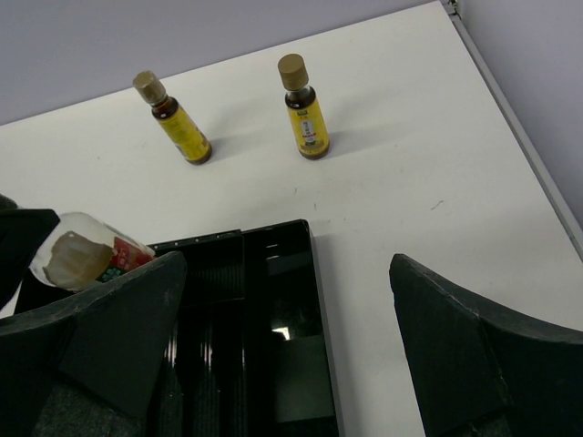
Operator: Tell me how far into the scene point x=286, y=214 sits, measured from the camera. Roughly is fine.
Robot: 47 cm
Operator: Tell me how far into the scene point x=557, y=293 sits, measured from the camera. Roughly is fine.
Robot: 37 cm
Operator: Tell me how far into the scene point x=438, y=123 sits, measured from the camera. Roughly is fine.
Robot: 48 cm
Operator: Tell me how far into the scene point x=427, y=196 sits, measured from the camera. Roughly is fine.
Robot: 44 cm
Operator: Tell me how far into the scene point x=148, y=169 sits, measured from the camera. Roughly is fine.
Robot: 55 cm
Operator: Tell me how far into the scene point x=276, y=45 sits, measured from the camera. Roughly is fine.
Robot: 61 cm
